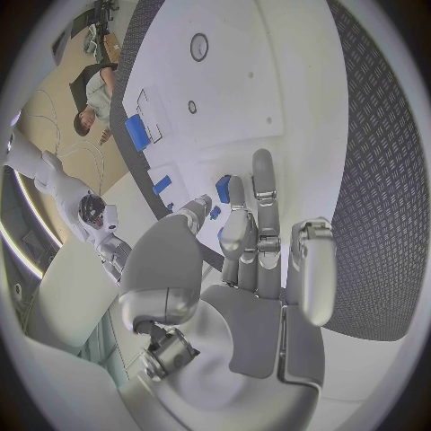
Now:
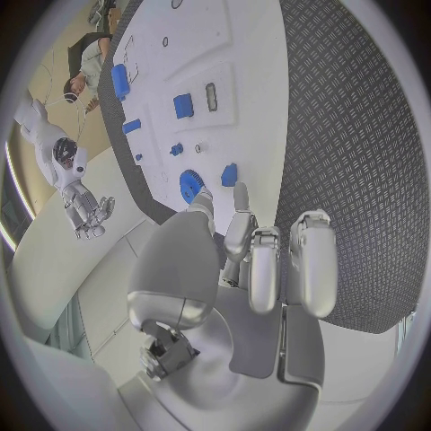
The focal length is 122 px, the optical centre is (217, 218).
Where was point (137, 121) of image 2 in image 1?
[167, 178]
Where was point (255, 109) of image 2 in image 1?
[304, 205]
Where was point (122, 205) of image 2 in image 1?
[146, 224]
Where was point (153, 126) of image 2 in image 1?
[184, 182]
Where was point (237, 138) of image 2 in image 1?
[282, 221]
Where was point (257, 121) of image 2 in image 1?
[303, 214]
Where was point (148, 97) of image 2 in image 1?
[176, 155]
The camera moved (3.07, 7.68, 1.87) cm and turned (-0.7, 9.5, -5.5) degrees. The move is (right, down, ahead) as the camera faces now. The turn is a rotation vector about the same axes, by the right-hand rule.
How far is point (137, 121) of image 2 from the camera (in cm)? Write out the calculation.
Same point in image 1: (167, 178)
Lens distortion: too large to triangulate
Estimated depth ≈ 17.8 cm
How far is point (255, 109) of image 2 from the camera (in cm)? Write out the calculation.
Same point in image 1: (304, 205)
Lens distortion: too large to triangulate
Estimated depth ≈ 9.2 cm
